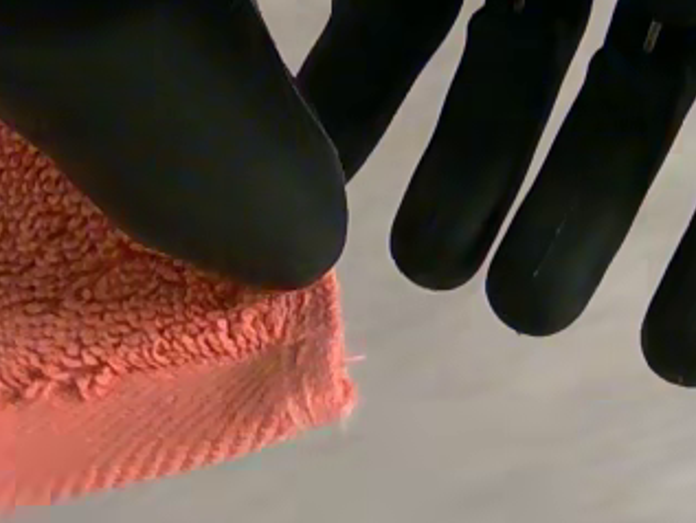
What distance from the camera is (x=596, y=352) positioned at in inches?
22.93

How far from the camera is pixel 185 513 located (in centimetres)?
58.3

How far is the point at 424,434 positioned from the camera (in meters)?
0.584

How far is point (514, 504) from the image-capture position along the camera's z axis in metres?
0.595

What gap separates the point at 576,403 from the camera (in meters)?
0.587

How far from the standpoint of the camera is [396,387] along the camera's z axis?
1.896 feet

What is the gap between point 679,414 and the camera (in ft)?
1.944

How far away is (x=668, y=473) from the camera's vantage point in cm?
59.9

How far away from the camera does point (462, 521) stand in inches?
23.41
